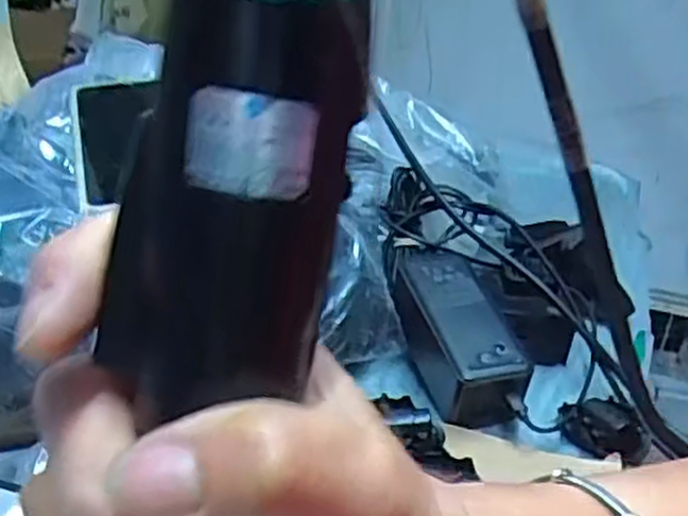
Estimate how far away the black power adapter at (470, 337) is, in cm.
55.9
